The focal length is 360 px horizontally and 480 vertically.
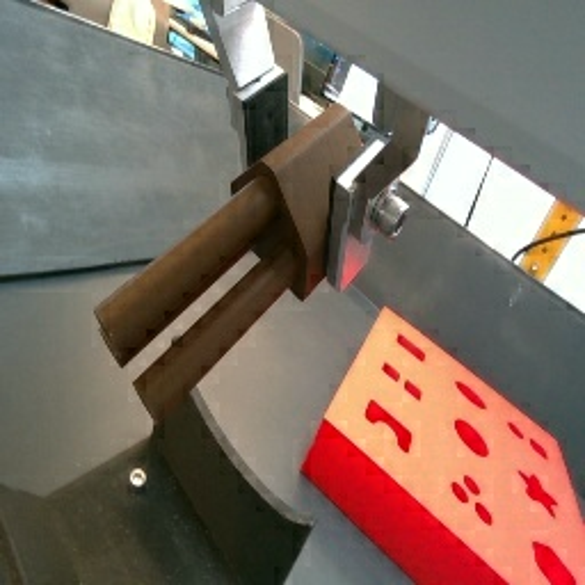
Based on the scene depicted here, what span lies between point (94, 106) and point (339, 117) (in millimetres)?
354

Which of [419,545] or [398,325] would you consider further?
[398,325]

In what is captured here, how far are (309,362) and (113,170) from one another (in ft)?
0.88

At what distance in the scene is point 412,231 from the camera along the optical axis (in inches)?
22.05

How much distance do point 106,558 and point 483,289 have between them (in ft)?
1.67

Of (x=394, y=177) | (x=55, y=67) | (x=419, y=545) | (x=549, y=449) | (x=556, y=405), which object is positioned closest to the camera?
(x=394, y=177)

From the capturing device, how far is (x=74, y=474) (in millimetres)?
223

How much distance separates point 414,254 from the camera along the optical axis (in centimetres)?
55.8

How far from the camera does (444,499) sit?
0.879ft

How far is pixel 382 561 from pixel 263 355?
0.18 metres

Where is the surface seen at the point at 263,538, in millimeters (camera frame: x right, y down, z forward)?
(-12, 102, 196)

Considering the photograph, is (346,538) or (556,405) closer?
(346,538)

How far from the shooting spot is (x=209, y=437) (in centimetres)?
21.6

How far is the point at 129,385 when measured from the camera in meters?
0.28

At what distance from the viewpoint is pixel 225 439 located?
0.21m

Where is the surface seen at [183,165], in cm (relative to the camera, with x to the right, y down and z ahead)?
(-13.1, -12.2, 45.7)

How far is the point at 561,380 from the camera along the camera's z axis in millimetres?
461

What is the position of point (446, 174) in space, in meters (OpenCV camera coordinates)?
(0.920, -0.505, 2.028)

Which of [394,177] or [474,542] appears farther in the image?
[474,542]

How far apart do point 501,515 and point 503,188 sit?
82.50 inches

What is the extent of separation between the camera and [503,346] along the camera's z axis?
1.625 feet

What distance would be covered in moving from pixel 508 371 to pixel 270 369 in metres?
0.35

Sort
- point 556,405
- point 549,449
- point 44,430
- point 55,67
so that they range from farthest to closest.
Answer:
point 556,405 → point 549,449 → point 55,67 → point 44,430
